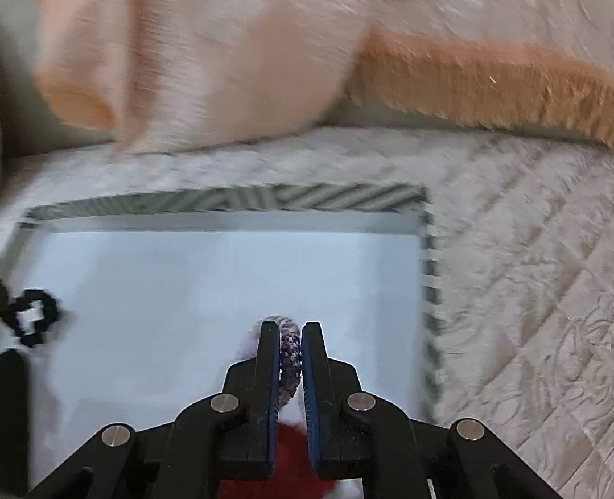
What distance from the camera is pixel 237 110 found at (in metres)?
0.25

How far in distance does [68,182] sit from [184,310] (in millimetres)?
277

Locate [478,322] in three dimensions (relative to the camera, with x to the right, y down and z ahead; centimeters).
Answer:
(8.7, 3.7, 16.1)

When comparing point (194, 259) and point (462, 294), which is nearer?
point (462, 294)

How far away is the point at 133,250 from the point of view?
235 millimetres

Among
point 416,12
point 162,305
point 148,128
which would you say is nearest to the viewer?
point 416,12

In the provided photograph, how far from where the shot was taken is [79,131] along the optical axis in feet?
1.26

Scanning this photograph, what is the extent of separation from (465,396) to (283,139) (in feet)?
0.74

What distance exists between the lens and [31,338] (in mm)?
198

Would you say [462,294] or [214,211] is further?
[214,211]

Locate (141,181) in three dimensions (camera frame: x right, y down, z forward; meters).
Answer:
(-0.153, -0.063, 0.296)

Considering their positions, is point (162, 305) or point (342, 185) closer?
point (342, 185)

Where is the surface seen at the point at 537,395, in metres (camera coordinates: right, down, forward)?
(0.113, 0.070, 0.132)

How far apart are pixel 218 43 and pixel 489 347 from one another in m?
0.25

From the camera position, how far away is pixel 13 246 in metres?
0.24

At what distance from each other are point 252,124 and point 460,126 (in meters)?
0.16

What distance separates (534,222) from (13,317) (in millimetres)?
353

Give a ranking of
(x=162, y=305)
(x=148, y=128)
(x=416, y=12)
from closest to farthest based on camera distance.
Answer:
(x=416, y=12) → (x=162, y=305) → (x=148, y=128)

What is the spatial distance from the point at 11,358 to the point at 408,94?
340mm

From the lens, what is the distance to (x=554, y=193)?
7.58 inches

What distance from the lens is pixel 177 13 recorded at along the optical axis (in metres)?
0.21

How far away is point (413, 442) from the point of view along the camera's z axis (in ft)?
0.21

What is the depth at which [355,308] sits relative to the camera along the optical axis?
0.18 m
